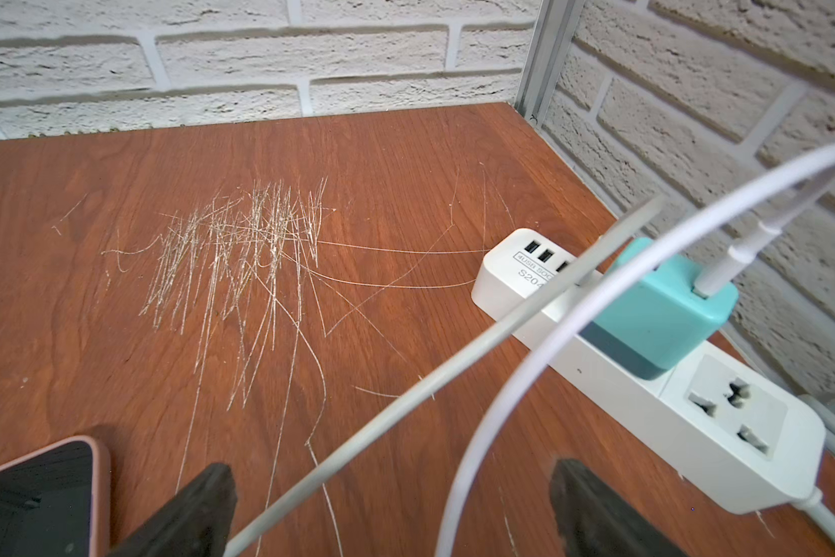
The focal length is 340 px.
Operator check: the pink-cased rectangular phone at (38, 472) left or right of TCP? Answer in JSON.
Answer:
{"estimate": "left"}
How far ahead of the fingertips is the pink-cased rectangular phone at (38, 472), measured along the gripper's pointing direction (mm)? Answer in JSON.
Answer:
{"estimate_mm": 34}
